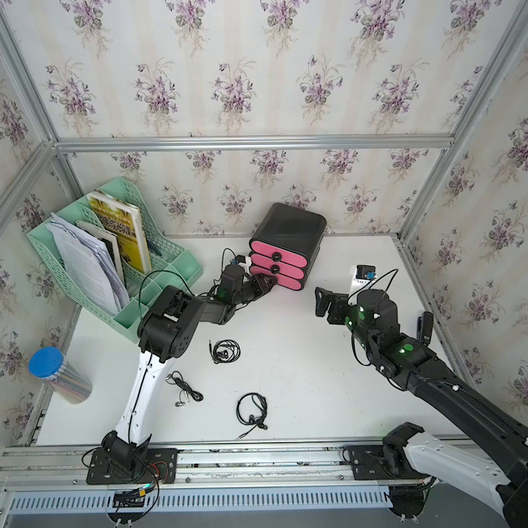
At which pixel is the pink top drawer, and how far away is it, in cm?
(299, 259), 94.5 cm
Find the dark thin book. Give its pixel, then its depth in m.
(110, 240), 0.929 m
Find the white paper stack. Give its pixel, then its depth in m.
(93, 273), 0.874 m
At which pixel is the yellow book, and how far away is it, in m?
(124, 220), 0.940 m
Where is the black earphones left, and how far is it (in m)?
(175, 377), 0.879 m
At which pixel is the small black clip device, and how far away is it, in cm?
(427, 317), 96.1 cm
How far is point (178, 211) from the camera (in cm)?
118.6
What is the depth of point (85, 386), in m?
0.836
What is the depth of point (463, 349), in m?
0.972
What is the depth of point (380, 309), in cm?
56.7
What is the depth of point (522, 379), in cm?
77.4
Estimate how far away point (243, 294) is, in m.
0.939
